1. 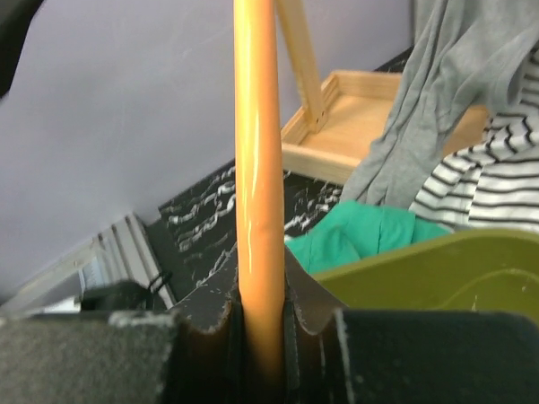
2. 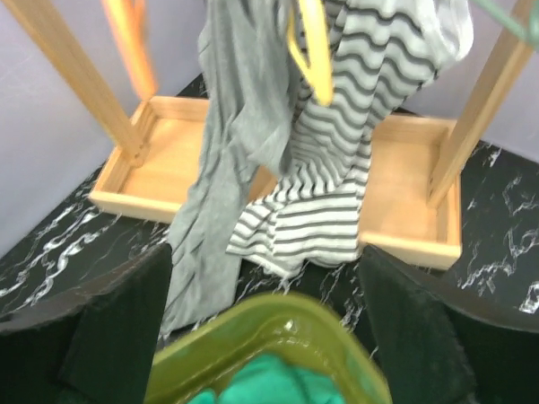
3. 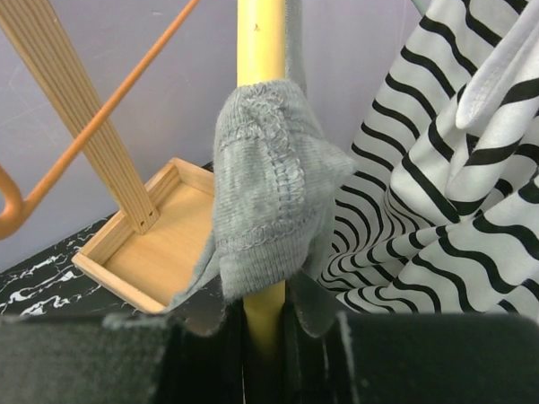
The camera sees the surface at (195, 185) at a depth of 62.8 centimetres.
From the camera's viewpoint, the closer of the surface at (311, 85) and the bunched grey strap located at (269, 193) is the bunched grey strap located at (269, 193).
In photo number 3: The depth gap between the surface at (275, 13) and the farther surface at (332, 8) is 41.0 centimetres.
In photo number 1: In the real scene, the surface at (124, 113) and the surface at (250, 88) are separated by 55.0 centimetres, point to point.
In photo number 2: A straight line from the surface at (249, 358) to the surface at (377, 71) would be 35.8 centimetres long.
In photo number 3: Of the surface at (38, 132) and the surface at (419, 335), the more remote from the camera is the surface at (38, 132).
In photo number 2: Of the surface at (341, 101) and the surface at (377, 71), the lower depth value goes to the surface at (377, 71).
